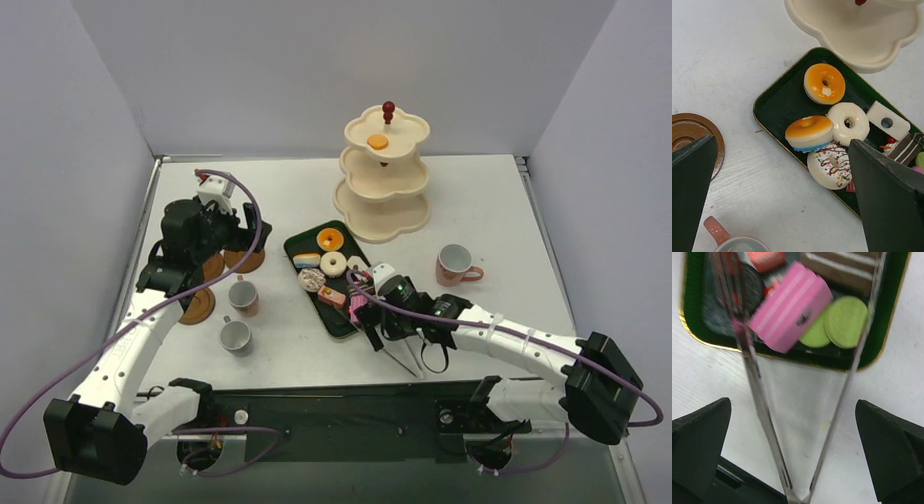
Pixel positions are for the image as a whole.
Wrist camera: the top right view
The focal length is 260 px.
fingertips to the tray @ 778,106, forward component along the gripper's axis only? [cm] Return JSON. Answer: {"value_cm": 18.7}
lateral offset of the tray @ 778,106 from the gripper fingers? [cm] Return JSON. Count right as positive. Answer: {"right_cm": -1.6}
